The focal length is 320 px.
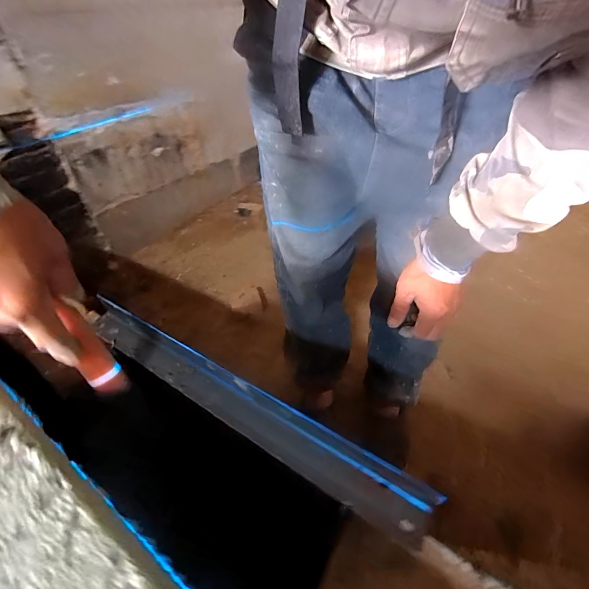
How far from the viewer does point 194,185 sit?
1.804 meters

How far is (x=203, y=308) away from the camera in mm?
1263

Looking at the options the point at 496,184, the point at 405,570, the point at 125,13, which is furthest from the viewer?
the point at 125,13

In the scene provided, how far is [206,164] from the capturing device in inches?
69.33

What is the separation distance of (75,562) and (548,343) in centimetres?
134.6

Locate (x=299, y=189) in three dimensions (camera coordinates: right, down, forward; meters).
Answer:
(0.008, -0.160, 0.486)

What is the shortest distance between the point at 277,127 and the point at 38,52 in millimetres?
1163

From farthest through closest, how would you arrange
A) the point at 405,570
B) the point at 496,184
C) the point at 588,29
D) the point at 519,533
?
the point at 519,533 > the point at 496,184 > the point at 405,570 > the point at 588,29

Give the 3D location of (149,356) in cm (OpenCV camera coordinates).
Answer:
(-17.5, 7.4, 38.4)

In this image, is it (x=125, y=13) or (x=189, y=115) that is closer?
(x=125, y=13)

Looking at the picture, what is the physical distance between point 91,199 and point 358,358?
4.165 feet

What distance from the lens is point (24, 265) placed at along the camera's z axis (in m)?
0.208

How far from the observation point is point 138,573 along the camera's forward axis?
166 millimetres

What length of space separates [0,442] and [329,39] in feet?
1.544

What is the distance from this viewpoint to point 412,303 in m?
0.451

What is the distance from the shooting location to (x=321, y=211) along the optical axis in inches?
19.68

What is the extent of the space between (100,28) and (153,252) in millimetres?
885

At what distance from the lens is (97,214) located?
4.561 feet

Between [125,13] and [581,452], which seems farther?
[125,13]

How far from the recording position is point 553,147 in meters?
0.279

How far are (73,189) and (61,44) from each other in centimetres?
48.5

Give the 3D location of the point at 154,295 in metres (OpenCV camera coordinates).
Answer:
(-0.594, 0.006, 1.352)

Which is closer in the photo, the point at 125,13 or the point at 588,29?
the point at 588,29
